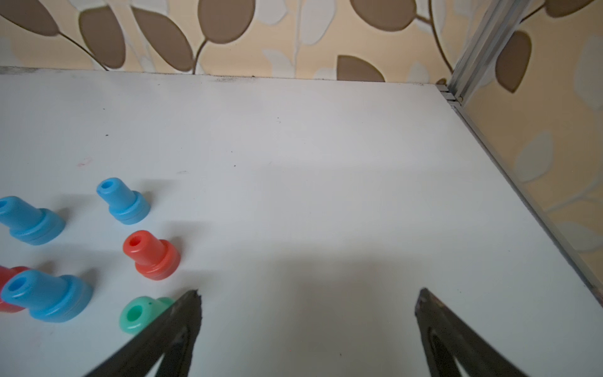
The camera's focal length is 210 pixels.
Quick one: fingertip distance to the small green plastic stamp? About 0.096 meters straight-line.
